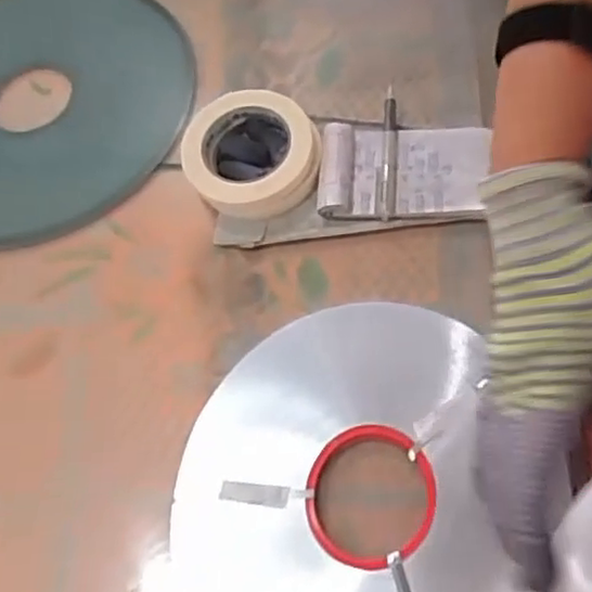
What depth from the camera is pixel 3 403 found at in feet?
1.994

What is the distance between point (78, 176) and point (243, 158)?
0.606 feet

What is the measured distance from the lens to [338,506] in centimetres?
53.6

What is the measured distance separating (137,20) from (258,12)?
12.9 cm

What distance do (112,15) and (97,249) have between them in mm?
266

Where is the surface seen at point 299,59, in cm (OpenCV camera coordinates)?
(0.4, -24.0, 66.8)

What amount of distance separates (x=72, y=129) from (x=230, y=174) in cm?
19.8

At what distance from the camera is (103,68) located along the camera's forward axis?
718 millimetres

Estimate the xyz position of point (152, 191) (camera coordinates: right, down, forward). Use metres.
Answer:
(-0.129, -0.102, 0.653)

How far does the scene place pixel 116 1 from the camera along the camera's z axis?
2.401 ft

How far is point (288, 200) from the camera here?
0.610m

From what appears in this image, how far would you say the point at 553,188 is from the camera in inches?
11.59

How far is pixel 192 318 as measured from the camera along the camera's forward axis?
0.612 metres

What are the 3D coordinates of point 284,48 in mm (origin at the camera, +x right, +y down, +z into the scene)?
(-12, -264, 701)

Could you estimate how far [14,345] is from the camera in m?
0.634

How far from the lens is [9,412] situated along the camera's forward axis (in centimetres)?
60.4
